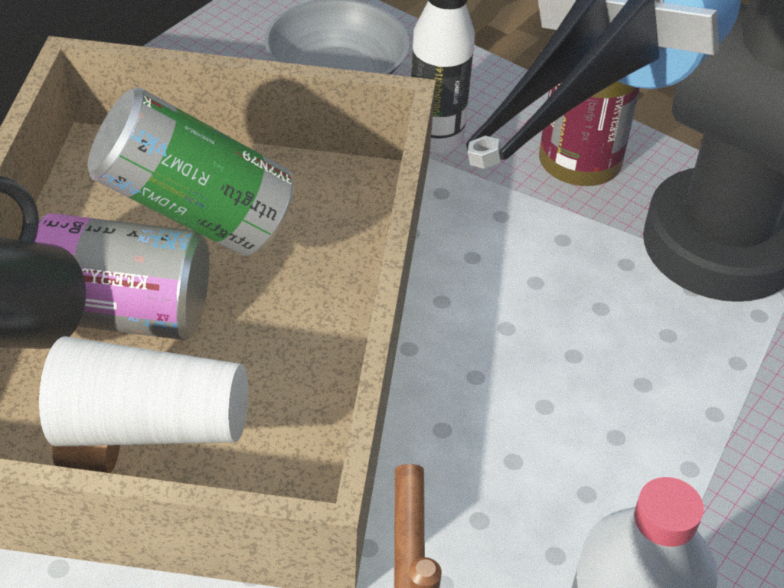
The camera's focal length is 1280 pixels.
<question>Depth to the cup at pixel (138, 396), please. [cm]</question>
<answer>It's about 73.1 centimetres away.</answer>
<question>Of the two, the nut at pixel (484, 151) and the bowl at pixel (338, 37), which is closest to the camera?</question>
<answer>Closer: the nut</answer>
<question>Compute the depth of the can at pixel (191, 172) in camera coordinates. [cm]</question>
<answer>It's roughly 81.0 centimetres from the lens.</answer>
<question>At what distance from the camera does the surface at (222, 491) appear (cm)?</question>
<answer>The camera is 71.1 centimetres from the surface at (222, 491).</answer>
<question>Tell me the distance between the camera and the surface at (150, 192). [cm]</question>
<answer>Approximately 81.2 centimetres.</answer>
